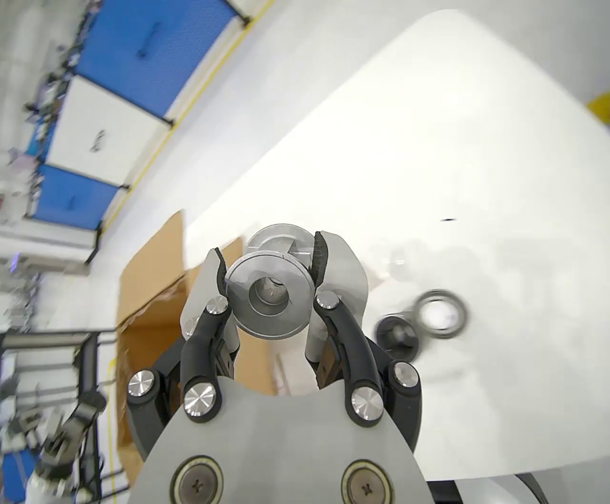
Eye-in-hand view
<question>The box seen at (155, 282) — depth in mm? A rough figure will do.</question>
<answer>Approximately 397 millimetres.</answer>
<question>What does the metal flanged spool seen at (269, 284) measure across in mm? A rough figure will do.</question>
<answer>Approximately 41 millimetres.</answer>
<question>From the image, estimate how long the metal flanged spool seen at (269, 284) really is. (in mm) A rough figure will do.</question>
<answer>Approximately 61 millimetres.</answer>
